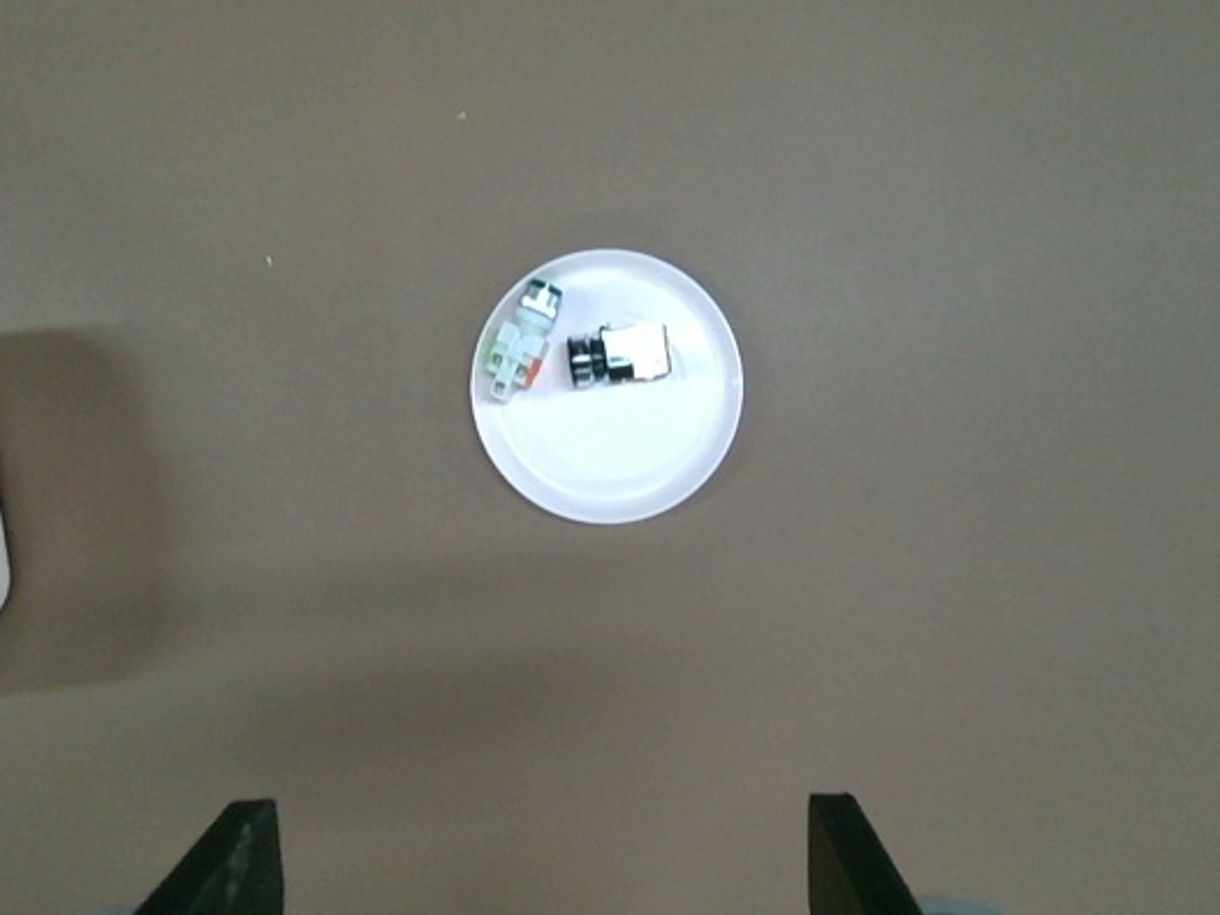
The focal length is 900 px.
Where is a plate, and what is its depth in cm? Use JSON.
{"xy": [610, 450], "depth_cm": 62.7}
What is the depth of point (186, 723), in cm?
65.3
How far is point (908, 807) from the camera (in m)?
0.641
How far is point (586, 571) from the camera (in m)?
0.636
